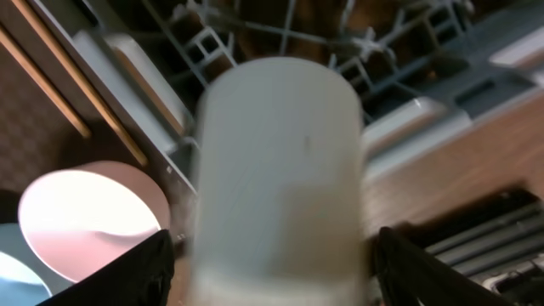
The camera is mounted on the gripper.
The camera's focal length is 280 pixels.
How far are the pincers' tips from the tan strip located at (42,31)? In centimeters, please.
It's 24.4 centimeters.
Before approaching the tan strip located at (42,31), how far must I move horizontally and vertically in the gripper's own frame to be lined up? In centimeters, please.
Go 17.5 centimeters to the left and 6.8 centimeters up.
